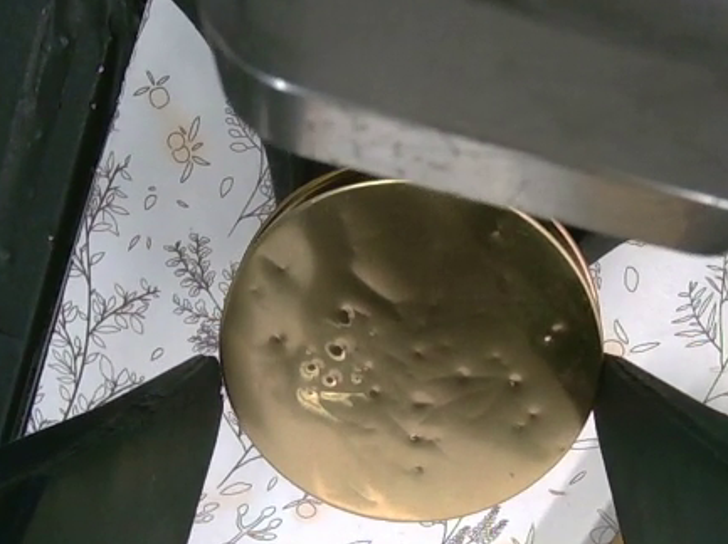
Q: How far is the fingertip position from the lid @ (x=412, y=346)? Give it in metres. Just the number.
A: 0.013
